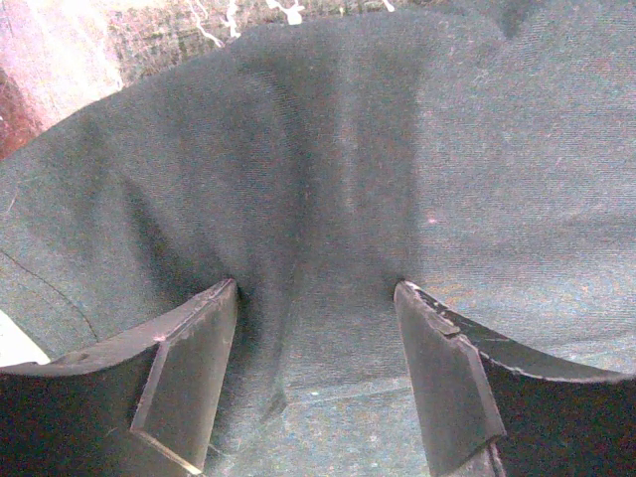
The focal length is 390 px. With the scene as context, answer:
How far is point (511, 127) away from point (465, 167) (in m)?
0.020

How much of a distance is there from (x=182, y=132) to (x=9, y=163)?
6.0 centimetres

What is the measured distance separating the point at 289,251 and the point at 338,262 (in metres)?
0.019

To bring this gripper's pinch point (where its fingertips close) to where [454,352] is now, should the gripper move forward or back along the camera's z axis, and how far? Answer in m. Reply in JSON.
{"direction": "back", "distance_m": 0.060}

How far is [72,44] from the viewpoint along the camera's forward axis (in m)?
0.123

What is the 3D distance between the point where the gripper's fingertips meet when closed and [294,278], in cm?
0.9

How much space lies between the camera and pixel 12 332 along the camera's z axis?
156mm

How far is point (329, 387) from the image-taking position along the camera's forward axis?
16.9cm

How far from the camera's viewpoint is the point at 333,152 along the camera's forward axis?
13.4cm

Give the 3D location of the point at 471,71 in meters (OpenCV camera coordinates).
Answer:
(0.050, -0.057, 0.127)

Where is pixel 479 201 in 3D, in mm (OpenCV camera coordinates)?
(59, -15, 142)

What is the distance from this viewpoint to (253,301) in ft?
0.501

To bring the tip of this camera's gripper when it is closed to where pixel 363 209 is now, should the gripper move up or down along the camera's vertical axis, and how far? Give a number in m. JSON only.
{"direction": "up", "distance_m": 0.031}

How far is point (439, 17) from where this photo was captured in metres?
0.122

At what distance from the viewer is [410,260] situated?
5.83 inches

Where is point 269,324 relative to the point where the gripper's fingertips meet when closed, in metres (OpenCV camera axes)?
(-0.018, 0.014, 0.008)

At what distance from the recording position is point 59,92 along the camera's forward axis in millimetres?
128

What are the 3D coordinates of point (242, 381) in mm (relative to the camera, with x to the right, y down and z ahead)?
(-33, 60, 166)

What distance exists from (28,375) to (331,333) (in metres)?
0.124

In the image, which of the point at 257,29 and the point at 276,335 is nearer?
the point at 257,29

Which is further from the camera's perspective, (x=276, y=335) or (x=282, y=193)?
(x=276, y=335)

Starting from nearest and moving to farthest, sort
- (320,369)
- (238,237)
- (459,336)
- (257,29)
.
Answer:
(459,336)
(257,29)
(238,237)
(320,369)

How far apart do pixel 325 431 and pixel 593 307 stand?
12.8 centimetres

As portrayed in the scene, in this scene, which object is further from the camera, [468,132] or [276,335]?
[276,335]

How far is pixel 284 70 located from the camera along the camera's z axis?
0.124 m

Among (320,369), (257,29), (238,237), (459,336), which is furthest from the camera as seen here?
(320,369)

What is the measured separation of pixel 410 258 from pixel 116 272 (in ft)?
0.367
